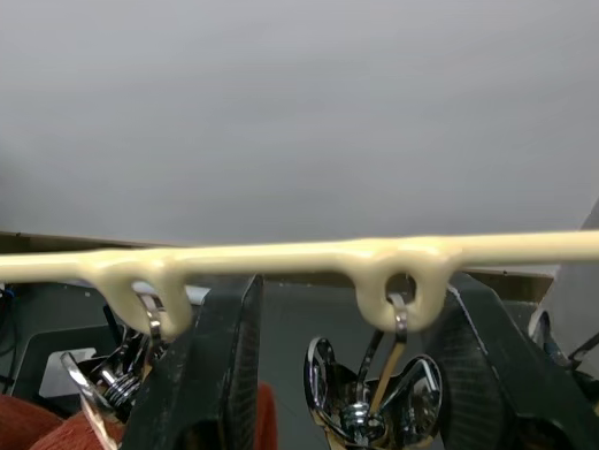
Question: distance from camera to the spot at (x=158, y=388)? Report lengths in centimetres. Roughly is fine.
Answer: About 6 cm.

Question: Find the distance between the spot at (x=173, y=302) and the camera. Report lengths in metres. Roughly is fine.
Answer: 0.07 m or so.

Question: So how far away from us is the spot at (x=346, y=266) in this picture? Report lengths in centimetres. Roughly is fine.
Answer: 7 cm from the camera.

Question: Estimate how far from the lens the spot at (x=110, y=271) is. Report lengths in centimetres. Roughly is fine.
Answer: Maybe 7 cm.

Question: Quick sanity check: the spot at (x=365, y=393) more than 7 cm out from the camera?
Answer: yes

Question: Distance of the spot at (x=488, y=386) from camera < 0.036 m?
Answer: no

